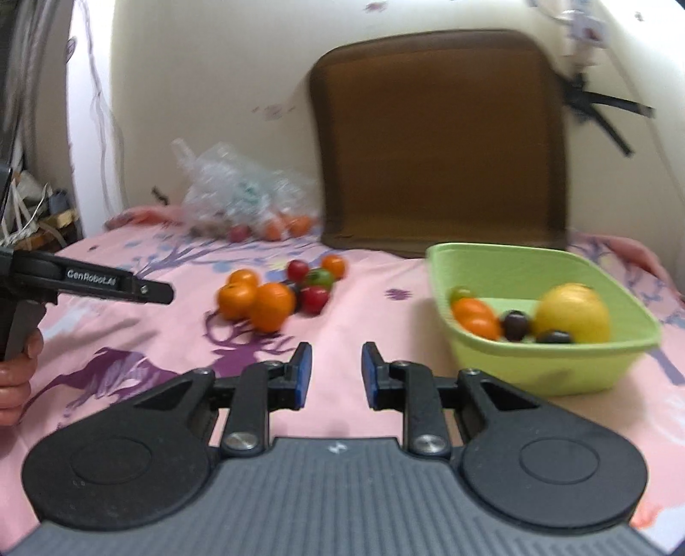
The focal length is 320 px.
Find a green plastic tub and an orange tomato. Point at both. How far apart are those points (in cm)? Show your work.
Green plastic tub: pixel (510, 276), depth ≈ 28.1 cm
Orange tomato: pixel (236, 298), depth ≈ 26.7 cm
Gap in the image plane ≈ 25.9 cm
Depth gap = 28.1 - 26.7 = 1.4 cm
Distance = √(gap in the image plane² + depth gap²) = √(25.9² + 1.4²) = 25.9 cm
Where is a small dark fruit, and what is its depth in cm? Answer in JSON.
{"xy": [514, 321], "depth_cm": 19.4}
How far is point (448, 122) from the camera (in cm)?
39.0
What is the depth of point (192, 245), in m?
0.488
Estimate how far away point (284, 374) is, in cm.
10.4
